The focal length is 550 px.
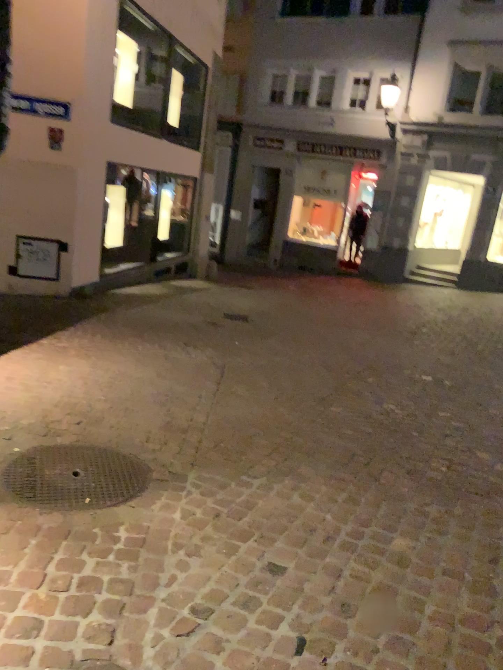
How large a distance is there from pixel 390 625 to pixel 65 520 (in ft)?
4.34

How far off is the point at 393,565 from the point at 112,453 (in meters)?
1.58

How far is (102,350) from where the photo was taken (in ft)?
16.3

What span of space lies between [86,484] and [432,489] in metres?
1.70

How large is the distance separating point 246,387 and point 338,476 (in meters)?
1.61

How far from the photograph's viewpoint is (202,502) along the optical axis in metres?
2.56

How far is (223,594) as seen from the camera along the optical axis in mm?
1932

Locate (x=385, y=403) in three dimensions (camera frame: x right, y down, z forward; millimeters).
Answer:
(1006, 564, 4148)

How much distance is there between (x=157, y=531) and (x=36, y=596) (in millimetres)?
564

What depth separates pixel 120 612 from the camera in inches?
71.3

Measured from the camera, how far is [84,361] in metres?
4.56

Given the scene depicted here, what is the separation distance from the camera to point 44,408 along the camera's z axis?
346 centimetres

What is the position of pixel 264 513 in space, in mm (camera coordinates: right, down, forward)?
(63, 834, 2494)

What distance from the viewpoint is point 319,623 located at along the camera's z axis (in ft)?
5.95

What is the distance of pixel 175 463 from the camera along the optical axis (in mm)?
2984

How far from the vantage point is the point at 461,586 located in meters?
2.02

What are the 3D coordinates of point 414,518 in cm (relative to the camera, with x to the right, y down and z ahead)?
(73, 85, 249)

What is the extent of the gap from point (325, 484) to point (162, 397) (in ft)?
5.11
